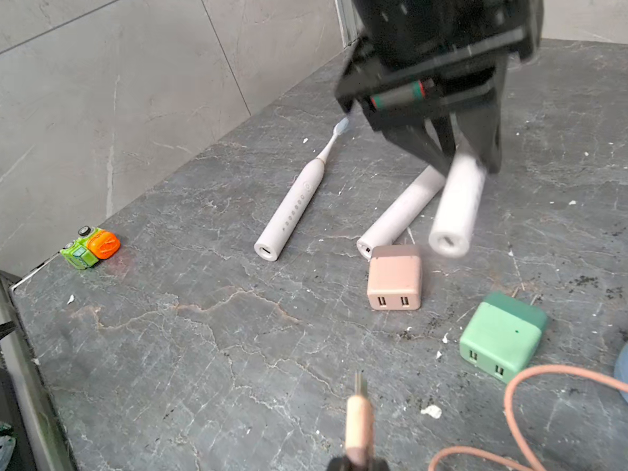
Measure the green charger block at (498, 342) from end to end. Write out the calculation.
Physical span ≈ 4.9 cm
Opposite edges: (483, 370), (521, 301)
Span in the image = √((521 − 483)² + (370 − 301)²) = 79 px
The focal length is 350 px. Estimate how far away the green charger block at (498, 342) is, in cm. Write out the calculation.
Distance from the camera = focal length × physical span / span in the image = 350 × 4.9 / 79 = 21.7 cm
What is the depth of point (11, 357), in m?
0.344
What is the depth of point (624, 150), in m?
0.335
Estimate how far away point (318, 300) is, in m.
0.308
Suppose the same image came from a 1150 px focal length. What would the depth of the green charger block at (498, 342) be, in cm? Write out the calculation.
Distance from the camera = focal length × physical span / span in the image = 1150 × 4.9 / 79 = 71.3 cm
